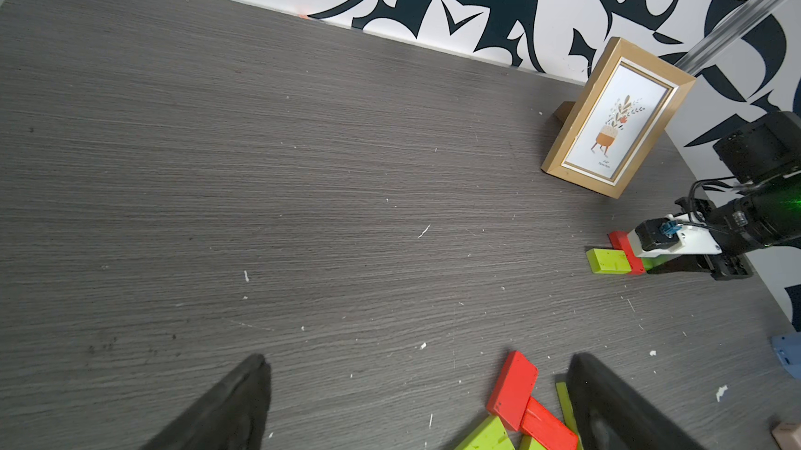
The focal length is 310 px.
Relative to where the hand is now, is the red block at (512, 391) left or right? Right.
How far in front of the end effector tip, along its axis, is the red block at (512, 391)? 12.6 cm.
